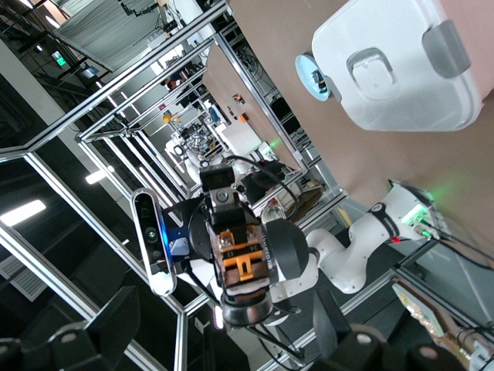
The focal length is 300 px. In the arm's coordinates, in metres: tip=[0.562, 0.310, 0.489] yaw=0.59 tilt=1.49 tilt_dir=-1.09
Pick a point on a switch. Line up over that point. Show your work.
Switch: pixel (245, 267)
Going straight down, the gripper lands: right of the image
Gap right in the image ≈ 0.010 m (as if seen from straight overhead; perspective puts the point's pixel left of the landing spot)
Gap up in the image ≈ -0.089 m
Image right, in the arm's axes = (cos(yaw), sin(yaw)) = (cos(0.59), sin(0.59)) = (0.831, 0.556)
Image up, in the arm's axes = (-sin(yaw), cos(yaw)) = (-0.556, 0.831)
Move = gap right × image right + gap up × image up = 0.010 × (0.831, 0.556) + (-0.089) × (-0.556, 0.831) = (0.058, -0.068) m
New position = tip + move = (0.562, 0.310) + (0.058, -0.068) = (0.620, 0.242) m
Length of the move = √(0.058² + (-0.068)²) = 0.089 m
Lined up before moving (within 0.02 m)? 0.089 ≥ 0.02, so no
